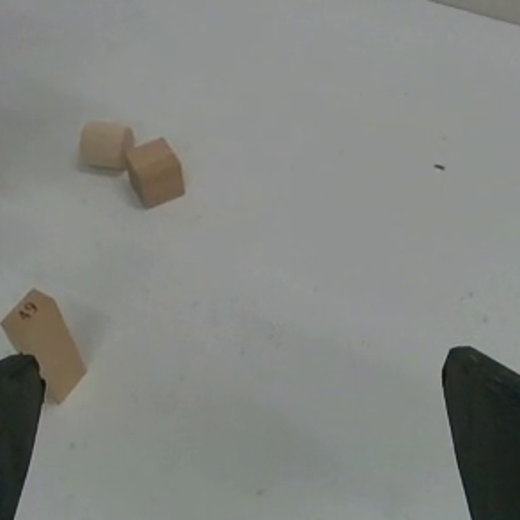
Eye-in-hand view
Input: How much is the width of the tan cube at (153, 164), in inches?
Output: It's about 1.3 inches across.
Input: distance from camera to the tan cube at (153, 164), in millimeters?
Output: Estimated at 460 millimeters.
